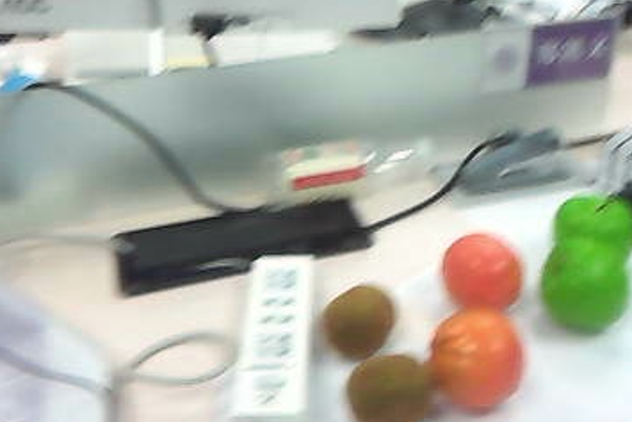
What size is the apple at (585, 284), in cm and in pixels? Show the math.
Actual size ≈ 8.1 cm
Edge pixels: (578, 330), (593, 239)
Size in pixels = √((593 − 578)² + (330 − 239)²) = 92 px
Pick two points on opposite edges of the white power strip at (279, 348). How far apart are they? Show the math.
Actual size ≈ 5.8 cm
Edge pixels: (241, 346), (310, 350)
Size in pixels = √((310 − 241)² + (350 − 346)²) = 69 px
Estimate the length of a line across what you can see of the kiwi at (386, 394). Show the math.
Actual size ≈ 6.4 cm
Edge pixels: (352, 406), (431, 380)
Size in pixels = √((431 − 352)² + (406 − 380)²) = 83 px
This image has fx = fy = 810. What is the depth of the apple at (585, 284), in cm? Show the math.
Depth = focal length × actual size ÷ size in pixels = 810 × 8.1 ÷ 92 = 71.3 cm
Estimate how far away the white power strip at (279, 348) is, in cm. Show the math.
Depth = focal length × actual size ÷ size in pixels = 810 × 5.8 ÷ 69 = 68.1 cm
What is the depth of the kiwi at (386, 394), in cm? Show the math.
Depth = focal length × actual size ÷ size in pixels = 810 × 6.4 ÷ 83 = 62.5 cm
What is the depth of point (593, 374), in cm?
69.1
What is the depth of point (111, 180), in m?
0.890
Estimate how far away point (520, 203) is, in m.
0.929
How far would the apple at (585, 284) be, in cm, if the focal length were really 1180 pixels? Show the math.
Depth = focal length × actual size ÷ size in pixels = 1180 × 8.1 ÷ 92 = 103.9 cm
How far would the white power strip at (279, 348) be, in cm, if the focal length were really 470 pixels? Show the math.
Depth = focal length × actual size ÷ size in pixels = 470 × 5.8 ÷ 69 = 39.5 cm
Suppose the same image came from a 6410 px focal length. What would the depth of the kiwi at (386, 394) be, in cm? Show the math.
Depth = focal length × actual size ÷ size in pixels = 6410 × 6.4 ÷ 83 = 494.3 cm
